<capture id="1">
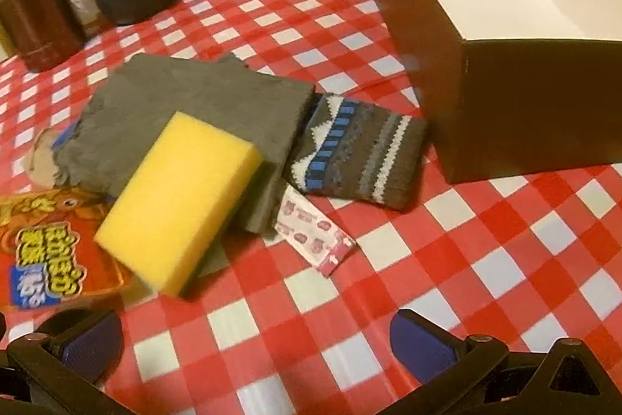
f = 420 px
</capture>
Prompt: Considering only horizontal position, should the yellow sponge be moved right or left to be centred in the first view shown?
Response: right

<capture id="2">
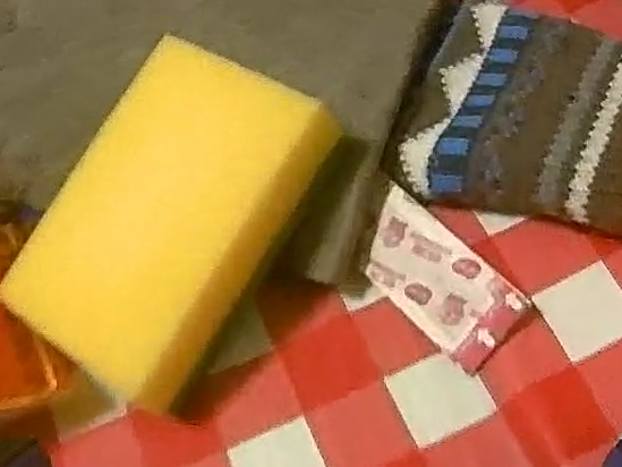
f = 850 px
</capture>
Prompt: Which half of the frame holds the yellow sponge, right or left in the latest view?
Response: left

